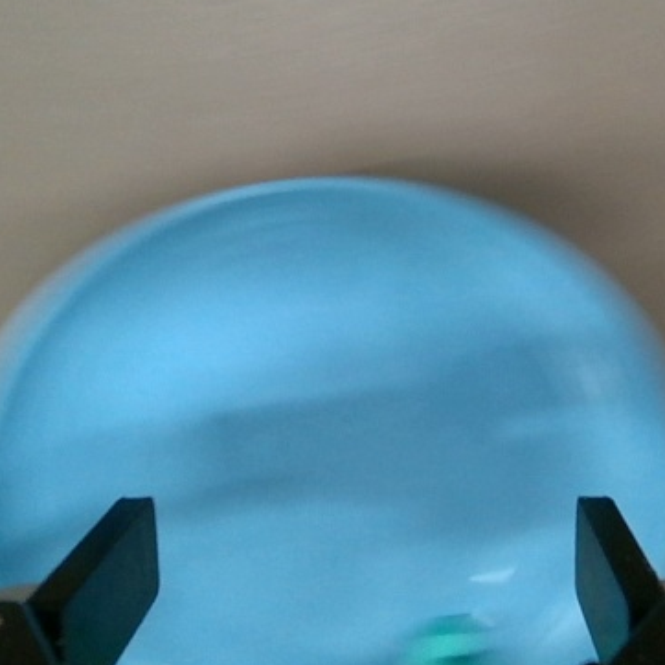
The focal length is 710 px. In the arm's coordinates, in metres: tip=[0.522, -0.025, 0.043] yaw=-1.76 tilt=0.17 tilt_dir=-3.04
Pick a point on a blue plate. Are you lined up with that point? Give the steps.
Blue plate: pixel (364, 386)
Where the gripper would land: (370, 414)
Gap right in the picture ~ -0.002 m
Gap up in the picture ~ 0.009 m
Picture right, in the arm's axes = (cos(yaw), sin(yaw)) = (cos(-1.76), sin(-1.76)) = (-0.188, -0.982)
Picture up, in the arm's axes = (-sin(yaw), cos(yaw)) = (0.982, -0.188)
Move = gap right * picture right + gap up * picture up = -0.002 * (-0.188, -0.982) + 0.009 * (0.982, -0.188) = (0.009, 0.000) m
Goal = tip + move = (0.522, -0.025) + (0.009, 0.000) = (0.531, -0.025) m
Length of the move = sqrt(0.009**2 + 0.000**2) = 0.009 m
Lined up (within 0.02 m)? 0.009 < 0.02, so yes
